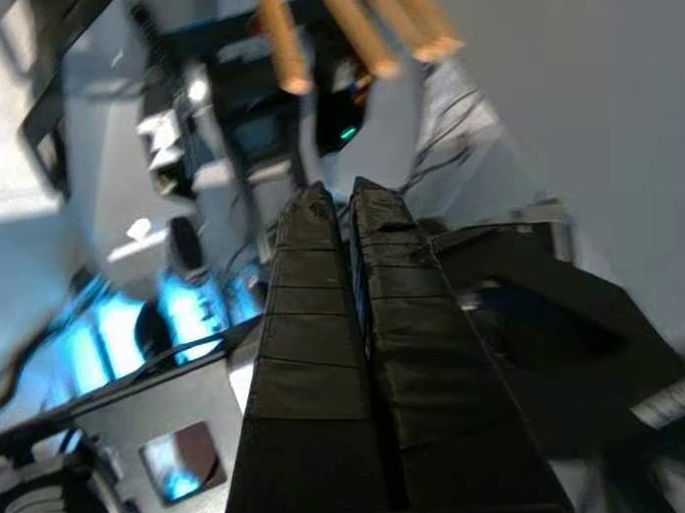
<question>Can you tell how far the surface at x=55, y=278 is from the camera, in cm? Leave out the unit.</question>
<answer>125.7</answer>
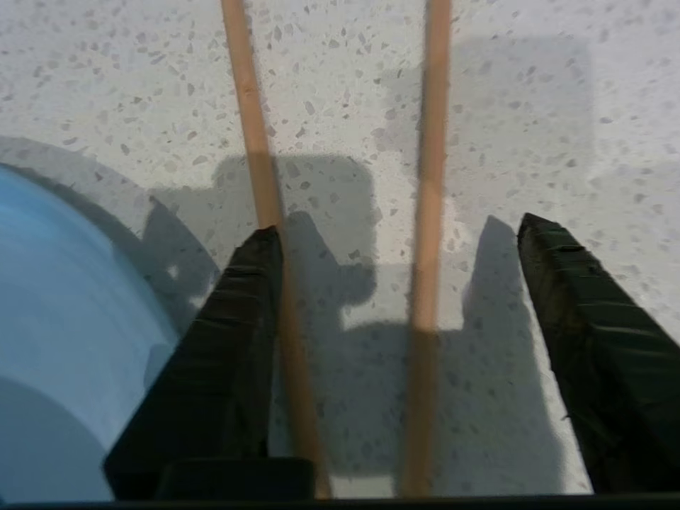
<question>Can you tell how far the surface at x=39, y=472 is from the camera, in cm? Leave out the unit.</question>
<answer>13.7</answer>
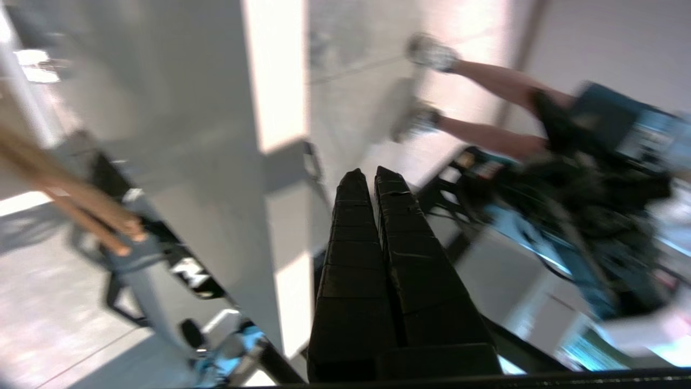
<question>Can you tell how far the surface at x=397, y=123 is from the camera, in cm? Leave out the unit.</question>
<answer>160.9</answer>
